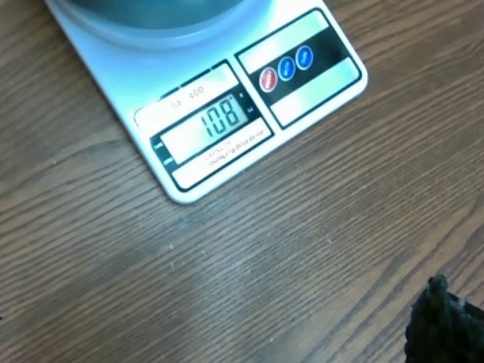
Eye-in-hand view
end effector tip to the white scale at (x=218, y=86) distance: 18.8 centimeters
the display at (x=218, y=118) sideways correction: right 0.5 centimeters
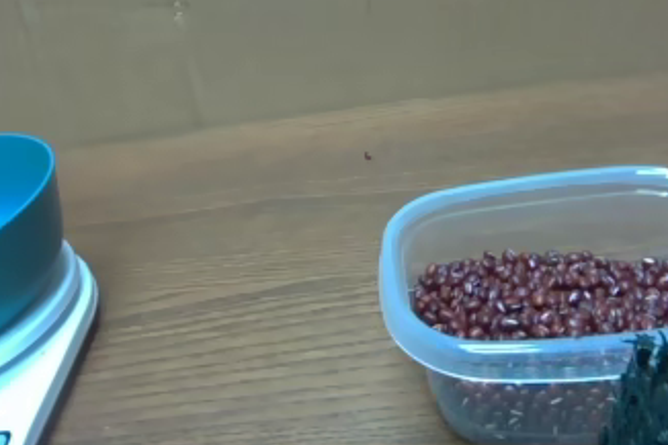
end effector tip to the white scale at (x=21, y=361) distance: 30.6 centimeters
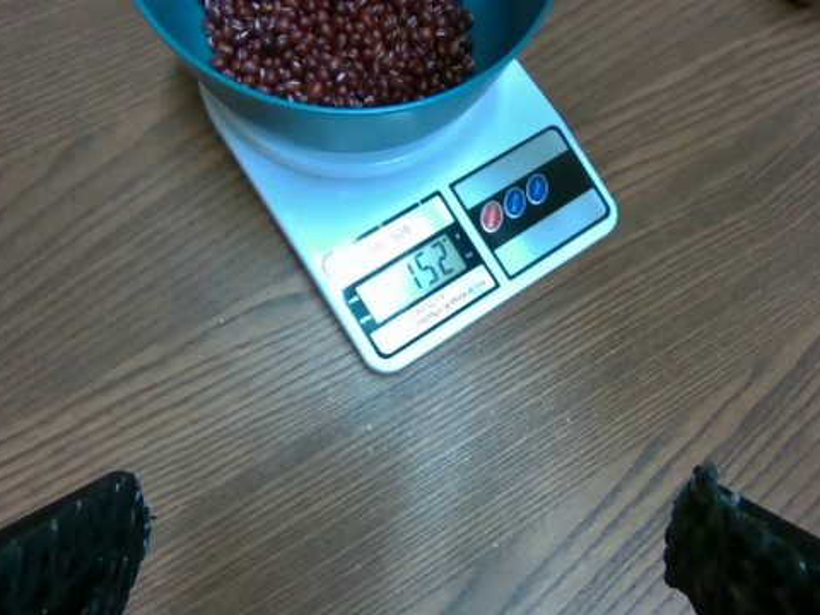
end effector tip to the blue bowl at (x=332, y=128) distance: 15.0 centimeters
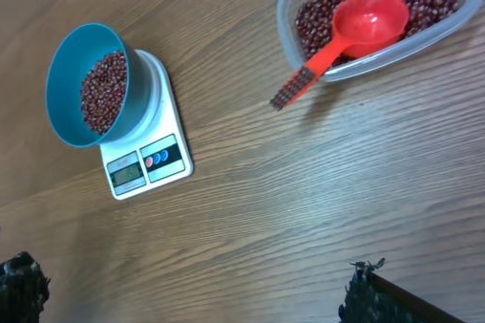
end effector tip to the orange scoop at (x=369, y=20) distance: 32.9 centimeters
